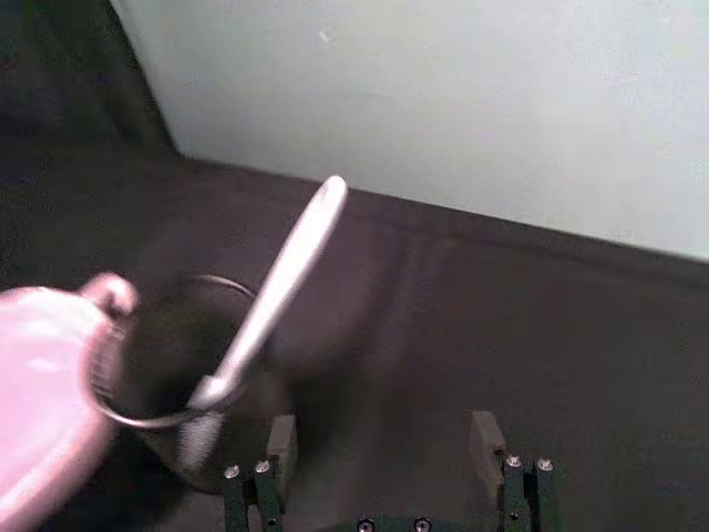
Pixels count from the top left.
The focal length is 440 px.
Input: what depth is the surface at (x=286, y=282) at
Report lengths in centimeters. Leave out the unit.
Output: 20.6
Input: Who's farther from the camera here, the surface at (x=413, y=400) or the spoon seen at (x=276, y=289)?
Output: surface at (x=413, y=400)
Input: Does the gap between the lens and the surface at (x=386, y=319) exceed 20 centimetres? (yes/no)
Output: yes
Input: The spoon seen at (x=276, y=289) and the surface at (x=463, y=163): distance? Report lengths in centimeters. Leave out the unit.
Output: 61.4
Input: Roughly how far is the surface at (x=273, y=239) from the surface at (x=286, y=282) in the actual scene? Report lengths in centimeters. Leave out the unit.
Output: 22.8
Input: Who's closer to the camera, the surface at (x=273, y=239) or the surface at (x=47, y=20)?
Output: surface at (x=273, y=239)
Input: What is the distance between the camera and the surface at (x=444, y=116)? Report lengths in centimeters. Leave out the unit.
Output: 70.2
